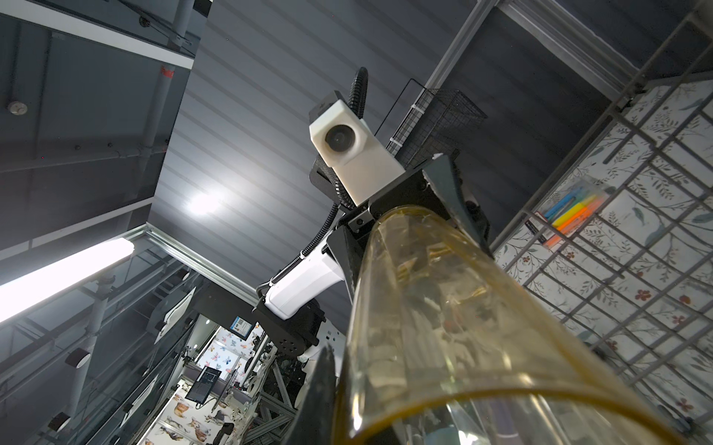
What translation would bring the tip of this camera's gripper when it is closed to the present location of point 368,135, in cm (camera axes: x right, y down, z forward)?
(2.1, -11.0, 10.0)

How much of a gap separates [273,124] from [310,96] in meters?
0.12

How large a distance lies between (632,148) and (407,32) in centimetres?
50.6

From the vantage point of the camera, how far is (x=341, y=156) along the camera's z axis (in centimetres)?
18.9

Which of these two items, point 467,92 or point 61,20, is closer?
point 467,92

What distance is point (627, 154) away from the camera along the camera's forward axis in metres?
0.48

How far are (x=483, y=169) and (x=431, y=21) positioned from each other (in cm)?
36.2

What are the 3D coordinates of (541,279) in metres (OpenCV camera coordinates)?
(0.397, 0.117, 0.497)

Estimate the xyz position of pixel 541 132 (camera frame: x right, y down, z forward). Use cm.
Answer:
(50.1, -19.9, 63.0)

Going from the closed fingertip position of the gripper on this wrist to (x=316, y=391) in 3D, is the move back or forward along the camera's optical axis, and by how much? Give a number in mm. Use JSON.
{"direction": "back", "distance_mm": 24}

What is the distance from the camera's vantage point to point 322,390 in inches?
2.81

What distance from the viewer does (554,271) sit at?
1.586 ft

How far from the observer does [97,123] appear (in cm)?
220.3

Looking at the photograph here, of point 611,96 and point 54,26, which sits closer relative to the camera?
point 611,96

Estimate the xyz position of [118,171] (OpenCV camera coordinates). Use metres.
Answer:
(-2.252, -0.429, 2.504)

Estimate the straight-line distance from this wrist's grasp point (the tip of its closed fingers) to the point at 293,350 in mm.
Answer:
427

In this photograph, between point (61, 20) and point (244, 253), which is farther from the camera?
point (61, 20)

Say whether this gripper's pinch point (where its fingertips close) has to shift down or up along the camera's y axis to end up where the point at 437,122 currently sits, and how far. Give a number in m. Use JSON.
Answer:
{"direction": "up", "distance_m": 0.272}

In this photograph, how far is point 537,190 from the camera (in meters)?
0.66

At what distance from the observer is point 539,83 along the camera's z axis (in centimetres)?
59.8

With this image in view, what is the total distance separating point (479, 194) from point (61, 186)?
3181mm

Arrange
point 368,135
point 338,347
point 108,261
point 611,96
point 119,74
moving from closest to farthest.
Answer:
point 368,135 < point 338,347 < point 611,96 < point 108,261 < point 119,74

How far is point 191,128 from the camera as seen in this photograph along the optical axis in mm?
714

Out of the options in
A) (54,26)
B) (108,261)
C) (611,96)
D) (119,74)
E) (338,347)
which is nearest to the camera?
(338,347)

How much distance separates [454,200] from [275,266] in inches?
29.99

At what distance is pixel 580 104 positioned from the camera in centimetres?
60.3

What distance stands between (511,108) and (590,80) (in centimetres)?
17.2
